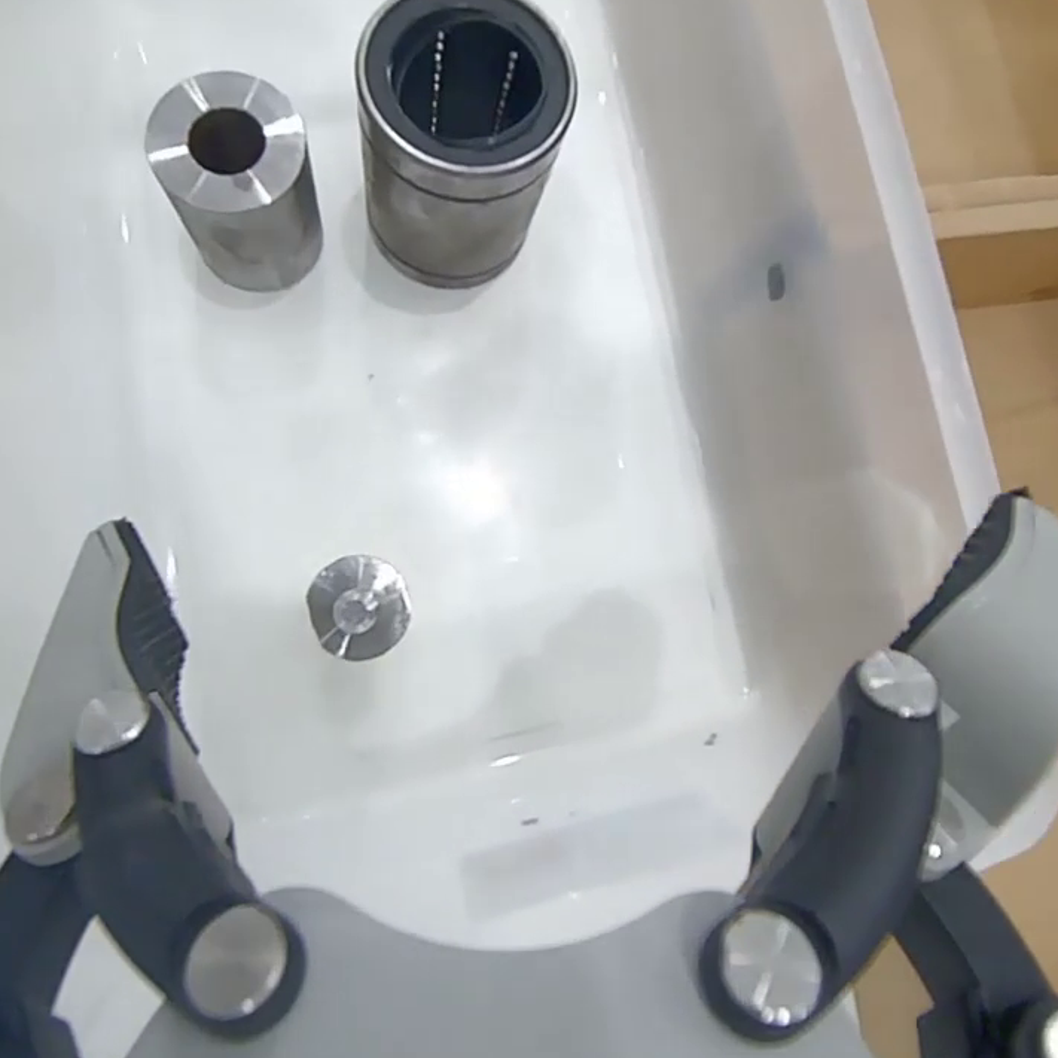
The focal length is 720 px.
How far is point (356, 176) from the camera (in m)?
0.23
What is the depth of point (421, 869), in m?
0.21
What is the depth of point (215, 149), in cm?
17.8
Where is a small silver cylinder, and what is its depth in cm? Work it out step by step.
Location: (225, 142)
Edge pixels: (180, 216), (307, 141)
Size in the image = sqrt((307 - 180)^2 + (216 - 141)^2) = 147 px
True size: about 3.6 cm
Distance = focal length * true size / size in the image = 720 * 3.6 / 147 = 17.6 cm
